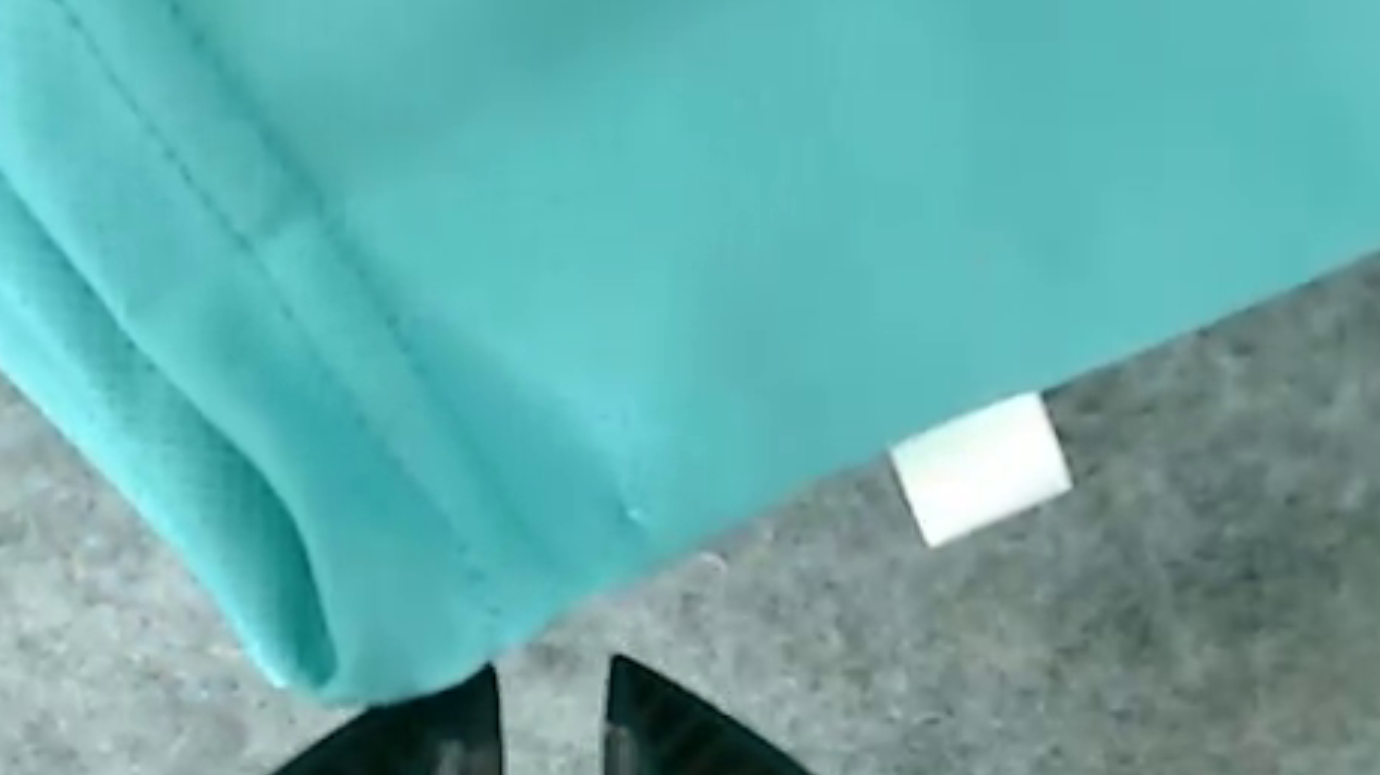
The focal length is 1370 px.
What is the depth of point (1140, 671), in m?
0.146
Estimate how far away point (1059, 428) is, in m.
0.128
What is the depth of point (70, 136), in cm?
10.0
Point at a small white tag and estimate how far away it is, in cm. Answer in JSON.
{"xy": [981, 473], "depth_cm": 12.8}
